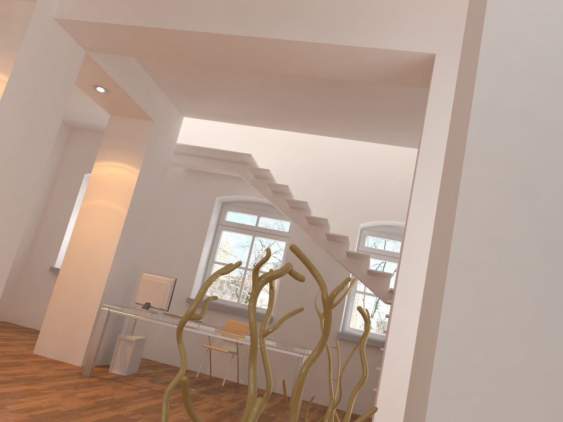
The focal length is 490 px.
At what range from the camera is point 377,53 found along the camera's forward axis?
358 centimetres

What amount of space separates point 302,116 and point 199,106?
1393 millimetres

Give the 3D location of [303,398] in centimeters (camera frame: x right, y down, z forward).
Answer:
(30, 259, 673)

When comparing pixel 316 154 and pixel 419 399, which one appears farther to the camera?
pixel 316 154

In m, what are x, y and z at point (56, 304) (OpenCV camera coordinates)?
(-2.61, 1.09, 5.66)

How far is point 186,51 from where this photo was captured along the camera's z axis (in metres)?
4.19

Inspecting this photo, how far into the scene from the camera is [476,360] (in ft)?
2.12

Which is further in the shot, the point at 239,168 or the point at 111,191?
the point at 239,168

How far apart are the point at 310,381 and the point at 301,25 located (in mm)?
4885

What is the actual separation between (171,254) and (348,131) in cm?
343

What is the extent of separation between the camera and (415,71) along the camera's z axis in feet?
12.1

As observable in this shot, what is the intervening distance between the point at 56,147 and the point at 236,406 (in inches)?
218

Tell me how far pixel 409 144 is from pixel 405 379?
146 inches

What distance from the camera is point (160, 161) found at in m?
6.38

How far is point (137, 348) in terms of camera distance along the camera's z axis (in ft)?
18.8

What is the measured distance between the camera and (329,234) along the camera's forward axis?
6.12 metres

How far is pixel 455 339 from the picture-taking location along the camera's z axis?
0.66 meters

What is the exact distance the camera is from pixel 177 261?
24.9 ft

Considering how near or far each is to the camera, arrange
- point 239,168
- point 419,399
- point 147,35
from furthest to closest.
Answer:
point 239,168
point 147,35
point 419,399

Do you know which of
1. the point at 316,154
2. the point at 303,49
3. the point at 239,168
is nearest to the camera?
the point at 303,49

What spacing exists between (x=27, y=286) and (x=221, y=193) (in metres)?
3.52

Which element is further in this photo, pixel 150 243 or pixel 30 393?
pixel 150 243

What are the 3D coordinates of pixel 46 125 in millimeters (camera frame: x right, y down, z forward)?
(-2061, -754, 4275)
